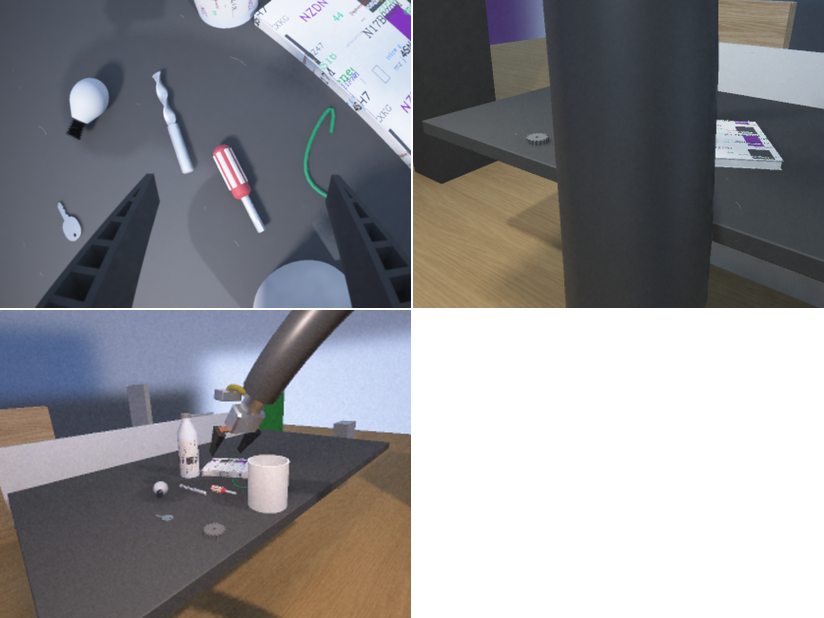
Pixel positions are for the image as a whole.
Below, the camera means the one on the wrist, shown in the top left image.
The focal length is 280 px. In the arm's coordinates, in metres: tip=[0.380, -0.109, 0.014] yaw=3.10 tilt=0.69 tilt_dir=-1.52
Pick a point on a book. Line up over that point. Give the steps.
Book: at (378, 65)
Spot straight below the gripper: (252, 190)
Error right in the picture ≈ 0.114 m
Error up in the picture ≈ 0.108 m
Picture right, in the arm's axes = (cos(yaw), sin(yaw)) = (cos(3.10), sin(3.10)) = (-0.999, 0.042)
Picture up, in the arm's axes = (-sin(yaw), cos(yaw)) = (-0.042, -0.999)
Move = error right × picture right + error up × picture up = 0.114 × (-0.999, 0.042) + 0.108 × (-0.042, -0.999) = (-0.118, -0.103) m
Target = tip + move = (0.380, -0.109) + (-0.118, -0.103) = (0.262, -0.212) m
Length of the move = √((-0.118)² + (-0.103)²) = 0.157 m
Lined up before the move (within 0.02 m)? 0.157 ≥ 0.02, so no
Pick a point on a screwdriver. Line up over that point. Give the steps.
Screwdriver: at (236, 181)
Spot straight below the gripper: (252, 190)
Error right in the picture ≈ -0.011 m
Error up in the picture ≈ 0.007 m
Picture right, in the arm's axes = (cos(yaw), sin(yaw)) = (cos(3.10), sin(3.10)) = (-0.999, 0.042)
Picture up, in the arm's axes = (-sin(yaw), cos(yaw)) = (-0.042, -0.999)
Move = error right × picture right + error up × picture up = -0.011 × (-0.999, 0.042) + 0.007 × (-0.042, -0.999) = (0.011, -0.007) m
Target = tip + move = (0.380, -0.109) + (0.011, -0.007) = (0.391, -0.116) m
Length of the move = √(0.011² + (-0.007)²) = 0.013 m
Lined up before the move (within 0.02 m)? 0.013 < 0.02, so yes
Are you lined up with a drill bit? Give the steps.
Drill bit: at (173, 128)
Spot straight below the gripper: (252, 190)
Error right in the picture ≈ -0.066 m
Error up in the picture ≈ 0.051 m
Picture right, in the arm's axes = (cos(yaw), sin(yaw)) = (cos(3.10), sin(3.10)) = (-0.999, 0.042)
Picture up, in the arm's axes = (-sin(yaw), cos(yaw)) = (-0.042, -0.999)
Move = error right × picture right + error up × picture up = -0.066 × (-0.999, 0.042) + 0.051 × (-0.042, -0.999) = (0.064, -0.054) m
Target = tip + move = (0.380, -0.109) + (0.064, -0.054) = (0.444, -0.163) m
Length of the move = √(0.064² + (-0.054)²) = 0.084 m
Lined up (within 0.02 m)? 0.084 ≥ 0.02, so no
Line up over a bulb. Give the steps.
Bulb: at (86, 104)
Spot straight below the gripper: (252, 190)
Error right in the picture ≈ -0.144 m
Error up in the picture ≈ 0.069 m
Picture right, in the arm's axes = (cos(yaw), sin(yaw)) = (cos(3.10), sin(3.10)) = (-0.999, 0.042)
Picture up, in the arm's axes = (-sin(yaw), cos(yaw)) = (-0.042, -0.999)
Move = error right × picture right + error up × picture up = -0.144 × (-0.999, 0.042) + 0.069 × (-0.042, -0.999) = (0.141, -0.075) m
Target = tip + move = (0.380, -0.109) + (0.141, -0.075) = (0.521, -0.184) m
Length of the move = √(0.141² + (-0.075)²) = 0.160 m
Lined up before the move (within 0.02 m)? 0.160 ≥ 0.02, so no
